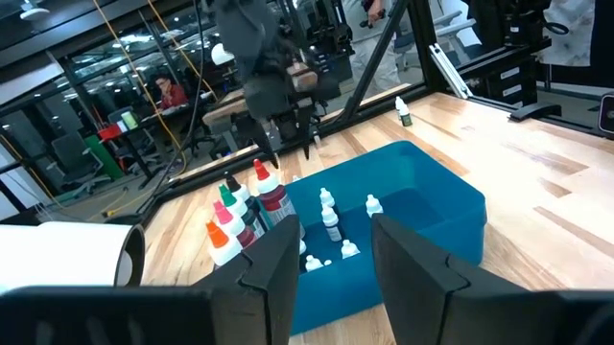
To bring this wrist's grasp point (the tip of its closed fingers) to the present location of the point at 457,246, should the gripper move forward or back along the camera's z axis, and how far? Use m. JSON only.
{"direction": "forward", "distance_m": 0.154}

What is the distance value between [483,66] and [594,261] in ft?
1.801

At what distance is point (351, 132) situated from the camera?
721 millimetres

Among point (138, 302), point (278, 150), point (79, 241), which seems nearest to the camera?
point (138, 302)

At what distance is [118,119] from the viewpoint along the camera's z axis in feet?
10.792

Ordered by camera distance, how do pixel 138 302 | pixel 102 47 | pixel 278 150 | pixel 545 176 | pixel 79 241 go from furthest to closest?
pixel 102 47 → pixel 278 150 → pixel 545 176 → pixel 79 241 → pixel 138 302

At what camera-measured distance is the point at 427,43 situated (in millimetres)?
706

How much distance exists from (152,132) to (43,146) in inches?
45.62

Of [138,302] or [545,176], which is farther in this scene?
[545,176]

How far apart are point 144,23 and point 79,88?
1.001 m

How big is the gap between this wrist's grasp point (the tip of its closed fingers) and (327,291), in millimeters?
177

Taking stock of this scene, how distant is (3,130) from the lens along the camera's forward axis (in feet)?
10.585

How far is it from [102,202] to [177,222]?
3192 millimetres

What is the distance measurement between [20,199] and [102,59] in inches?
64.71

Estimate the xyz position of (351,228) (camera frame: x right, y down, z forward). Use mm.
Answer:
(54, 68, 401)

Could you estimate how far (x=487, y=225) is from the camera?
0.320m

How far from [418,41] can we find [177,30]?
3294mm

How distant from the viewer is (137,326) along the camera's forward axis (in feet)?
0.118

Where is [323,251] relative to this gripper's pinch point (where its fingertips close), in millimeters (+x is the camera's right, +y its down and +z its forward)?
(7, 74, 270)

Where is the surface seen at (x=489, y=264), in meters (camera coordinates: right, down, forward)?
(0.164, 0.081, 0.279)

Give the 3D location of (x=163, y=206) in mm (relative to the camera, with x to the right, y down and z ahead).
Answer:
(-347, 74, 735)

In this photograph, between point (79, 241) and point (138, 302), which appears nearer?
point (138, 302)

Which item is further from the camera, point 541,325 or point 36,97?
point 36,97

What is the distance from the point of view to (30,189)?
3.186 meters

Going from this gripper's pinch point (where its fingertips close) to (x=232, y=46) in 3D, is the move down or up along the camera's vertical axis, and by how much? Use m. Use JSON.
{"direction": "up", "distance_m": 0.158}

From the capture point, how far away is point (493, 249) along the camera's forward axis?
29.2 cm

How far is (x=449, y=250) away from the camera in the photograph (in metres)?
0.264
